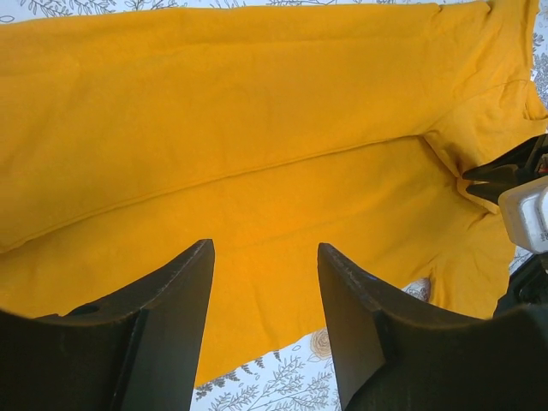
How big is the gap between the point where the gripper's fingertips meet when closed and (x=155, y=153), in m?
0.147

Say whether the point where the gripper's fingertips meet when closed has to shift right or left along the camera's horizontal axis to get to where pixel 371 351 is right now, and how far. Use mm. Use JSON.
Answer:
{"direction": "right", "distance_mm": 24}

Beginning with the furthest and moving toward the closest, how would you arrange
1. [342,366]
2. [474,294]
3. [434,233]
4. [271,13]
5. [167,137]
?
[474,294]
[434,233]
[271,13]
[167,137]
[342,366]

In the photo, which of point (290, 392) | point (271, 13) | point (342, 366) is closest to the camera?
point (342, 366)

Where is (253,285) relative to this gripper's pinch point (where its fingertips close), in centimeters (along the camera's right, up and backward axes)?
(-1.1, -5.1, -15.2)

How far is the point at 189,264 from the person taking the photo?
11.2cm

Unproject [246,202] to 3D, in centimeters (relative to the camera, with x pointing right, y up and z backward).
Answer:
(-1.8, 0.5, -29.0)

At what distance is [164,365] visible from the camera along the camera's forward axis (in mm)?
83

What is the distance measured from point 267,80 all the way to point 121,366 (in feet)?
0.880

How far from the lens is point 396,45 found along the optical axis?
0.341m

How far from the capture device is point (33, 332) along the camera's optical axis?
0.041m

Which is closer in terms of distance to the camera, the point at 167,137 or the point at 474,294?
the point at 167,137

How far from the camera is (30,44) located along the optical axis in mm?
217

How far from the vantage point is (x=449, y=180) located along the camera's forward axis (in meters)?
0.394

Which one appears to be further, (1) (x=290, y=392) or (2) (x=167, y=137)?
(1) (x=290, y=392)

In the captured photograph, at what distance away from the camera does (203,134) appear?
0.269 metres

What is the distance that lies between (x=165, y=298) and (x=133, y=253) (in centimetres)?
18.9

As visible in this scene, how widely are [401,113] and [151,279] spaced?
1.068ft

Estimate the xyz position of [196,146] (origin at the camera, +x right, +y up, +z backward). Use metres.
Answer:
(-0.056, 0.049, -0.267)

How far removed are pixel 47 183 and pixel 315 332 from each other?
0.268 metres

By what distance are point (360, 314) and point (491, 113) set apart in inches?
17.29

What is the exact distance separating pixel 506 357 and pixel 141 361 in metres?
0.063

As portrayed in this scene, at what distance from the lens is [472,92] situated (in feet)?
1.276

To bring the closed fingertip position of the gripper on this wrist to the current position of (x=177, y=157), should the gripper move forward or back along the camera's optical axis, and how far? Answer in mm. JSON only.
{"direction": "forward", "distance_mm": 113}

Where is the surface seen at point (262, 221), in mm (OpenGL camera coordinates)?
(-4, -11, -299)

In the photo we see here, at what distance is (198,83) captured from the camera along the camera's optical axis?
0.864 feet

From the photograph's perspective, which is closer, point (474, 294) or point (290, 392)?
point (290, 392)
